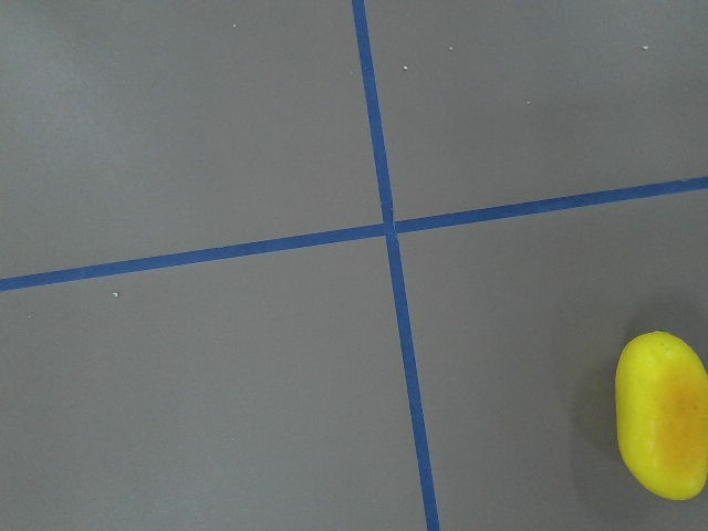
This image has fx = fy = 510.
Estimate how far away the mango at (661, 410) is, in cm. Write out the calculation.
Actual size: about 11.9 cm
Endpoints: (661, 331), (661, 497)
Size in the image = 497 - 331 = 166 px
Distance from the camera = focal length * actual size / size in the image = 510 * 11.9 / 166 = 36.6 cm
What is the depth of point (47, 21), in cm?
44.1
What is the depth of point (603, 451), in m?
0.411
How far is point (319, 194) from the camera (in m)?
0.426
